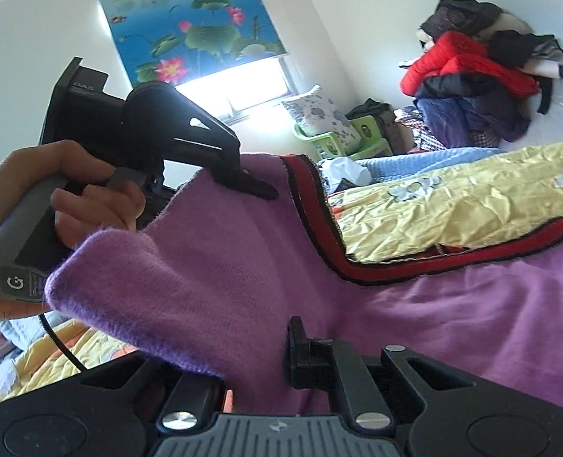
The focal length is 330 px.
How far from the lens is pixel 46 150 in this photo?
13.6 cm

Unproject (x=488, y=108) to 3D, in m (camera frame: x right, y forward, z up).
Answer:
(0.850, 1.100, 0.509)

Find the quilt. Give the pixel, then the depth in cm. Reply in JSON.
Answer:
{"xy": [480, 198], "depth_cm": 42.1}

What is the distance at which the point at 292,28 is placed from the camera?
2.392 metres

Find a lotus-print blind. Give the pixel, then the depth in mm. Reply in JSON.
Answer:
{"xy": [189, 17], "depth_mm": 2007}

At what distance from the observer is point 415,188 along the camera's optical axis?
1.893 feet

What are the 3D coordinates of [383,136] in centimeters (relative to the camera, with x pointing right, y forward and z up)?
(75.7, 231.1, 68.7)

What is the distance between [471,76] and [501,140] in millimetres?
318

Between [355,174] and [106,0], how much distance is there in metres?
2.292

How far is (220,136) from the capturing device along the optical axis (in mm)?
223

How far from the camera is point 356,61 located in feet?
8.122

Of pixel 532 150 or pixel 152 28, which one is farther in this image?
pixel 152 28

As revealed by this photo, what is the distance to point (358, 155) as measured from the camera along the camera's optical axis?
1.930 m

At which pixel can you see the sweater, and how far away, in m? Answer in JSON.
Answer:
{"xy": [436, 305], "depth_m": 0.255}

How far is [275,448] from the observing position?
4.7cm

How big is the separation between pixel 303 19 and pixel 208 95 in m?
1.147

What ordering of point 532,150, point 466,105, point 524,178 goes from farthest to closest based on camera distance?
point 466,105 > point 532,150 > point 524,178

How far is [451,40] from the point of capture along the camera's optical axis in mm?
1108

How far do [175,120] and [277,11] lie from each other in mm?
2744

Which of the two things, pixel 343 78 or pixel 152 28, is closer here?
pixel 152 28
